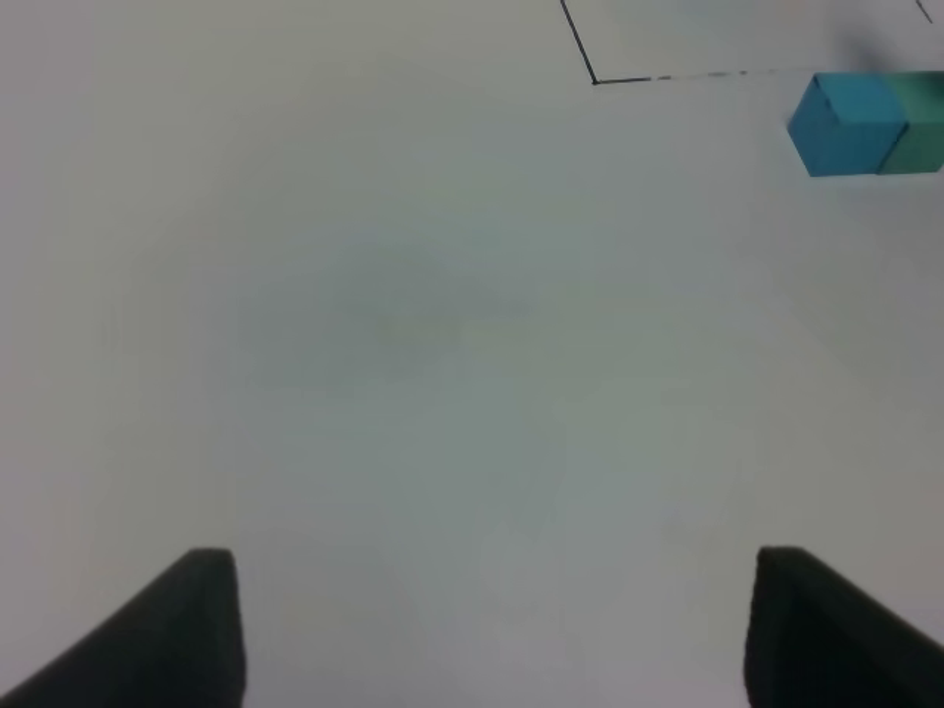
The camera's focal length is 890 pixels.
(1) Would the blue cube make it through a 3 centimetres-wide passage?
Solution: Nope.
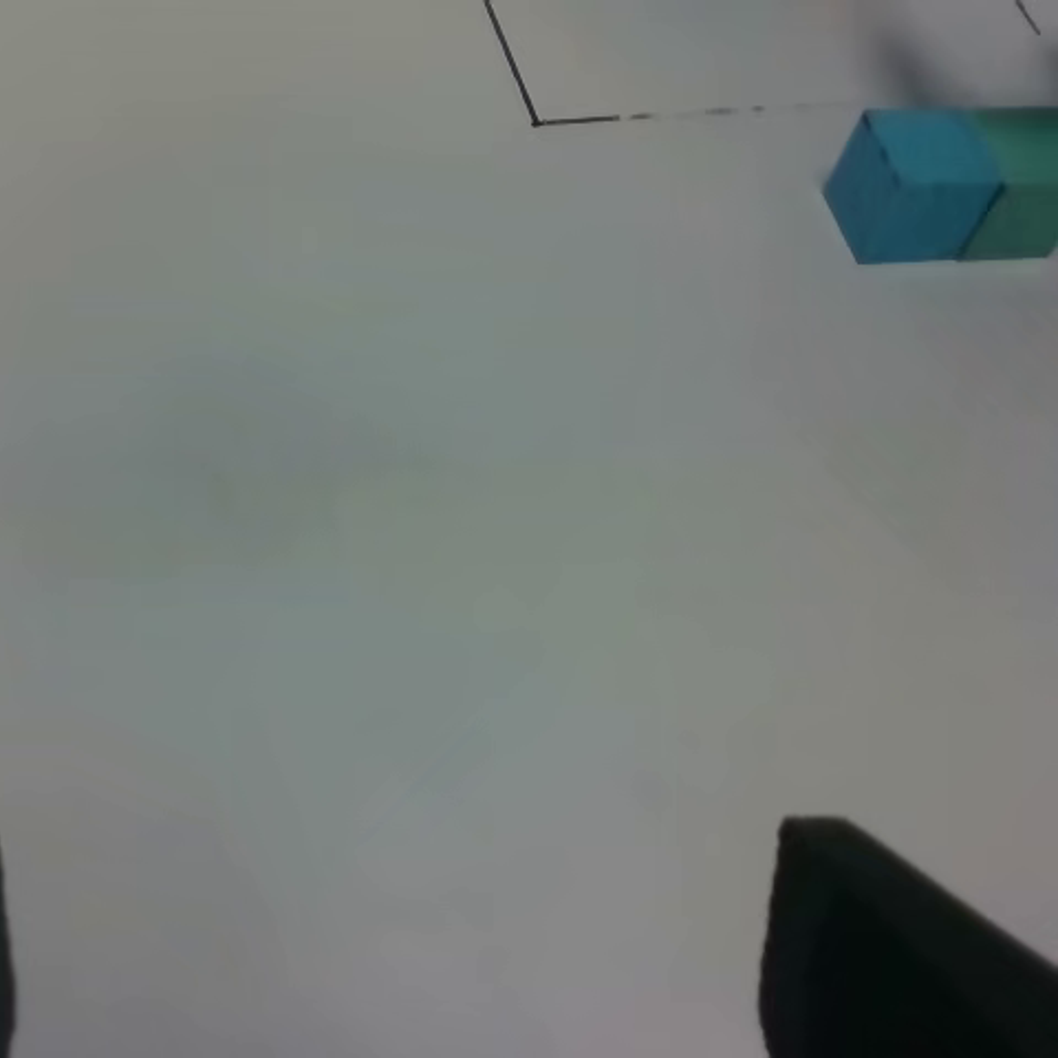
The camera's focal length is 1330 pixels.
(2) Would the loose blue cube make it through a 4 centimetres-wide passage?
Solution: Nope.
